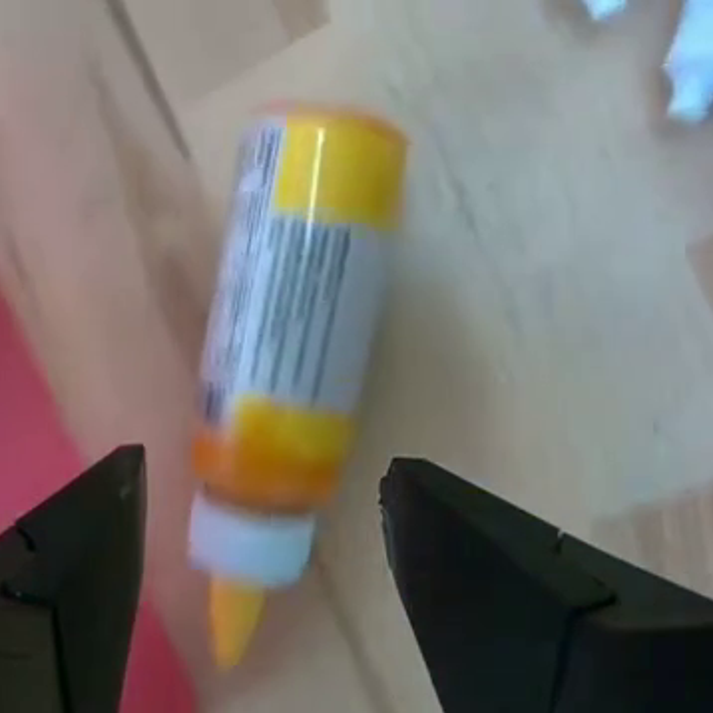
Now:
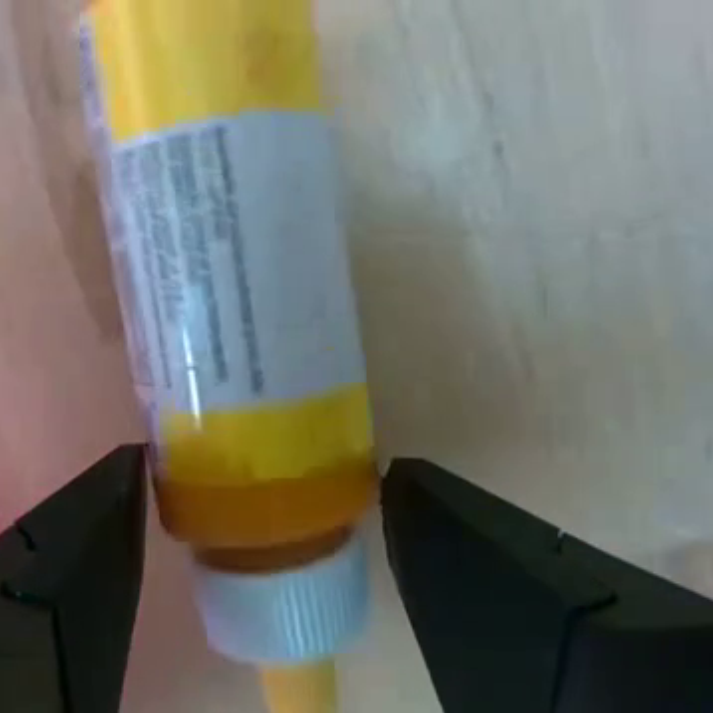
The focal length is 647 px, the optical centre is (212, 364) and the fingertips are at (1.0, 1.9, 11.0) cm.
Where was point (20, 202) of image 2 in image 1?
[125, 276]
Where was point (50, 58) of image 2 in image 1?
[145, 180]
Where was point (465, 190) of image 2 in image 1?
[448, 252]
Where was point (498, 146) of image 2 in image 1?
[470, 218]
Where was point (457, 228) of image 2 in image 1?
[447, 280]
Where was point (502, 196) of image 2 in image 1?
[476, 252]
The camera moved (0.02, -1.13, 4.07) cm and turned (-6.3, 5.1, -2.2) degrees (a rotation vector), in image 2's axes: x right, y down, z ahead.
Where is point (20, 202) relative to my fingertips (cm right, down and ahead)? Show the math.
Match in image 1: (125, 276)
Lens distortion: small
Without the rotation = (125, 276) rotated by (6.3, -5.1, 2.2) degrees = (68, 195)
Disparity in x = 68 - 20 = 48 px
Pixels from centre = 68 - 212 = -144 px
Depth = (focal length × move right - pixels from centre × move ahead) / disparity = (647 × 0.02 - (-144) × 4.07) / 48 = (12.94 - (-586.08)) / 48 = 599.02 / 48 = 12.5 cm
Right of the camera = (x - centre x) × depth / focal length = (20 - 212) × 12.5 / 647 = -3.7 cm
Down from the camera = (y - centre y) × depth / focal length = (202 - 364) × 12.5 / 647 = -3.1 cm
Offset = (right, down, depth) - fingertips = (-3.7, -3.1, 12.5) - (1.0, 1.9, 11.0) = (-4.7, -5.0, 1.5) cm
Between the fingers? no
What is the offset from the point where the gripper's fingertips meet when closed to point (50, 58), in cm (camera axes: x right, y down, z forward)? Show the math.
Match in image 1: (145, 180)
Lens distortion: small
Without the rotation = (145, 180) rotated by (6.3, -5.1, 2.2) degrees = (91, 93)
Disparity in x = 91 - 50 = 41 px
Pixels from centre = 91 - 212 = -121 px
Depth = (focal length × move right - pixels from centre × move ahead) / disparity = (647 × 0.02 - (-121) × 4.07) / 41 = (12.94 - (-492.47)) / 41 = 505.41 / 41 = 12.3 cm
Right of the camera = (x - centre x) × depth / focal length = (50 - 212) × 12.3 / 647 = -3.1 cm
Down from the camera = (y - centre y) × depth / focal length = (58 - 364) × 12.3 / 647 = -5.8 cm
Offset = (right, down, depth) - fingertips = (-3.1, -5.8, 12.3) - (1.0, 1.9, 11.0) = (-4.1, -7.7, 1.3) cm
Between the fingers? no
